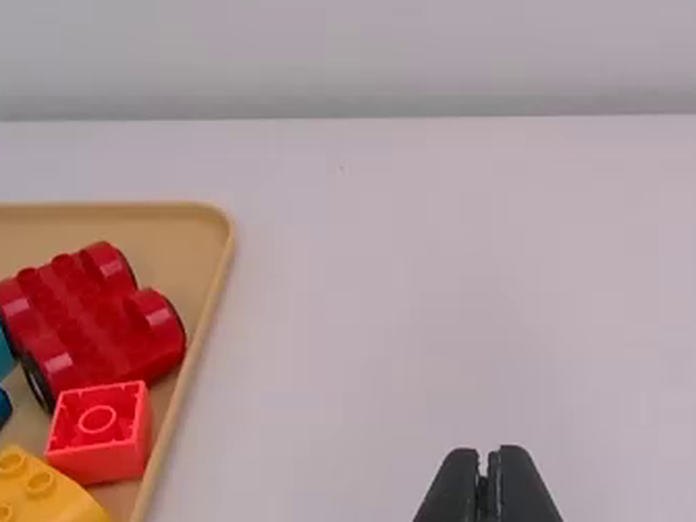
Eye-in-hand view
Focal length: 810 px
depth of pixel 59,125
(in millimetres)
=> 579 mm
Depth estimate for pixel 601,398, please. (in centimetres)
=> 34 cm
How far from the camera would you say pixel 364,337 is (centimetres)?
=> 39 cm
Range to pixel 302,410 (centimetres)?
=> 36 cm
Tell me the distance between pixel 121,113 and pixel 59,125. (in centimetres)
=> 4 cm
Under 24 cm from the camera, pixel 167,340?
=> no
